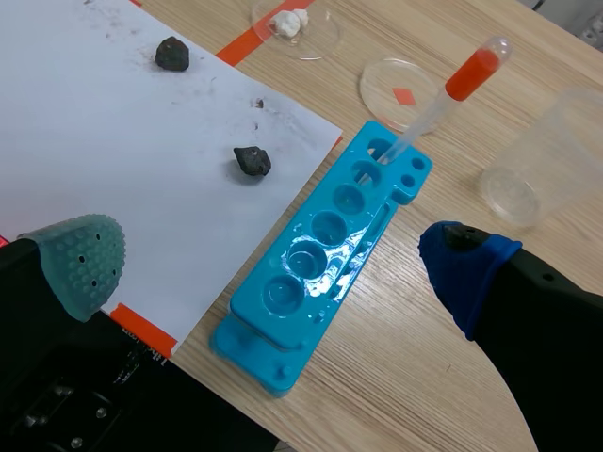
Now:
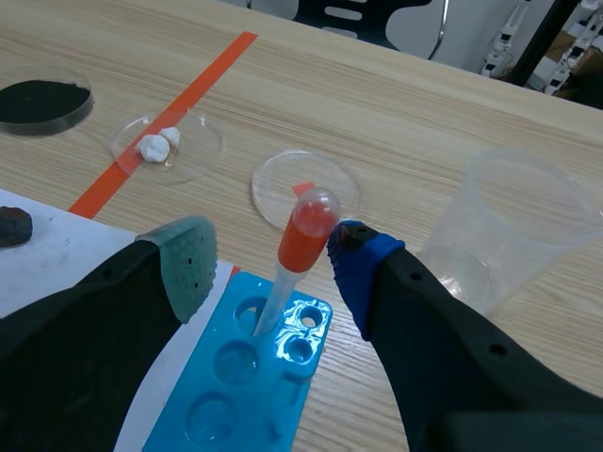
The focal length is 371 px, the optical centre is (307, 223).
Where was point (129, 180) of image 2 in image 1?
[263, 45]
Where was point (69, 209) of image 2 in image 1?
[216, 54]
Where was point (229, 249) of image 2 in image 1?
[335, 121]
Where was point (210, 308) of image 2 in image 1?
[318, 158]
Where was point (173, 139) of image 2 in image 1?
[303, 21]
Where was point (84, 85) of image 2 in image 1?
out of view
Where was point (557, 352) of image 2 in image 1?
[570, 271]
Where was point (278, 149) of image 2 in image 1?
[385, 55]
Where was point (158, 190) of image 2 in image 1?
[285, 60]
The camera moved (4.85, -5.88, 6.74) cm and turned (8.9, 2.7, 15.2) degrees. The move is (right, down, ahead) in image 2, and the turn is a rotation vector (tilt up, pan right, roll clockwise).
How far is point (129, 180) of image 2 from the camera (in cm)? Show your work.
In image 1: (263, 45)
Lens distortion: small
Corrected for the turn = (263, 45) rotated by (-8.9, -2.7, -15.2) degrees = (213, 128)
Shift in x = 213 - 129 = 84 px
Pixels from centre = 213 - 307 = -94 px
Depth = (focal length * move right - pixels from centre * move ahead) / shift = (371 * 4.85 - (-94) * 6.74) / 84 = (1799.35 - (-633.56)) / 84 = 2432.91 / 84 = 29.0 cm
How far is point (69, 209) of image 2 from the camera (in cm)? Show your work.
In image 1: (216, 54)
Lens distortion: small
Corrected for the turn = (216, 54) rotated by (-8.9, -2.7, -15.2) degrees = (170, 147)
Shift in x = 170 - 69 = 101 px
Pixels from centre = 170 - 307 = -137 px
Depth = (focal length * move right - pixels from centre * move ahead) / shift = (371 * 4.85 - (-137) * 6.74) / 101 = (1799.35 - (-923.38)) / 101 = 2722.73 / 101 = 27.0 cm
